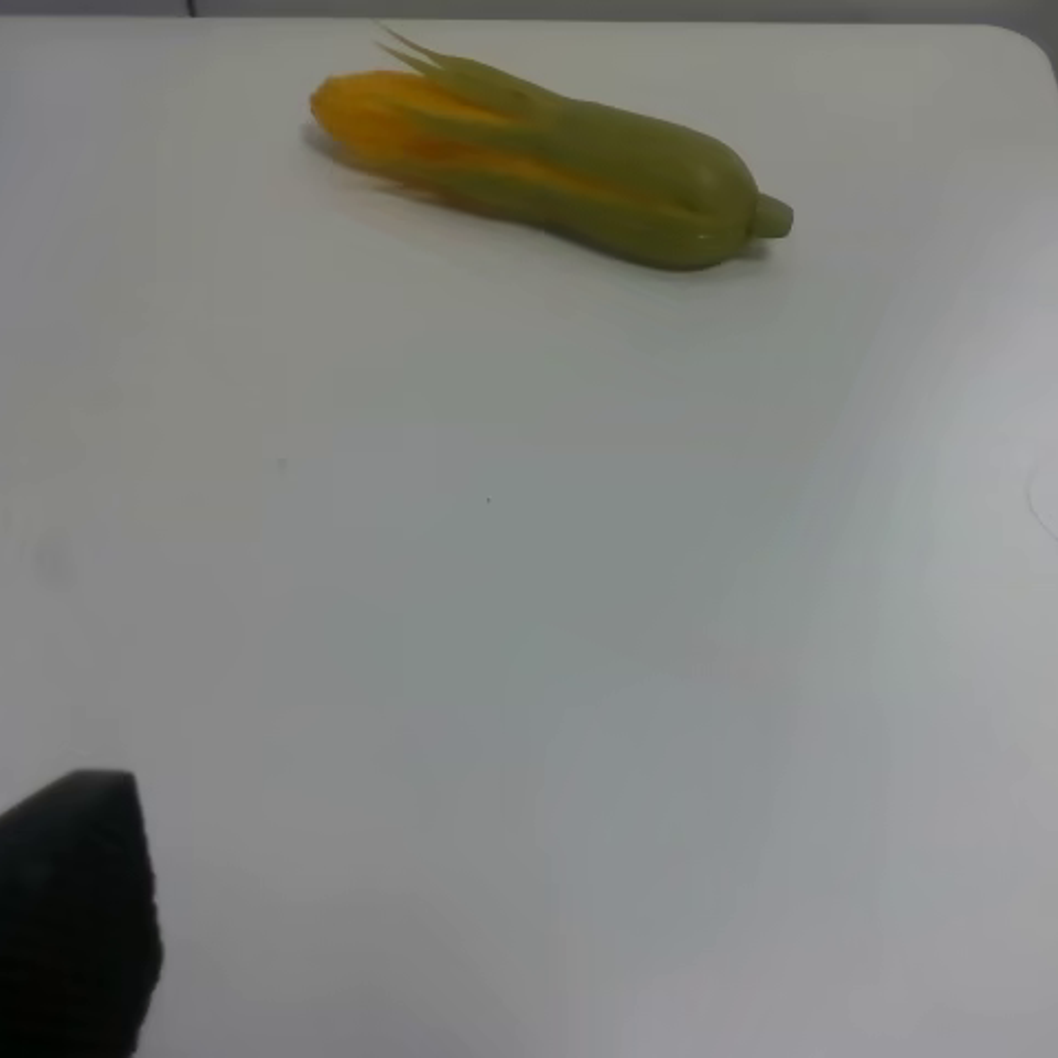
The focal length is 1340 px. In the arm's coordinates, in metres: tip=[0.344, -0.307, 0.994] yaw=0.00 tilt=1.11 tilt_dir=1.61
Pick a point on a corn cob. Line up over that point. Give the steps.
Corn cob: pixel (556, 166)
Spot straight below the gripper: below the image
Offset right in the image ≈ -0.055 m
Offset up in the image ≈ 0.392 m
Image right, in the arm's axes = (cos(yaw), sin(yaw)) = (cos(0.00), sin(0.00)) = (1.000, 0.000)
Image up, in the arm's axes = (-sin(yaw), cos(yaw)) = (0.000, 1.000)
Move = offset right × image right + offset up × image up = -0.055 × (1.000, 0.000) + 0.392 × (0.000, 1.000) = (-0.055, 0.392) m
New position = tip + move = (0.344, -0.307) + (-0.055, 0.392) = (0.289, 0.085) m
Distance to move = √((-0.055)² + 0.392²) = 0.396 m
Lined up before moving (within 0.02 m)? 0.396 ≥ 0.02, so no
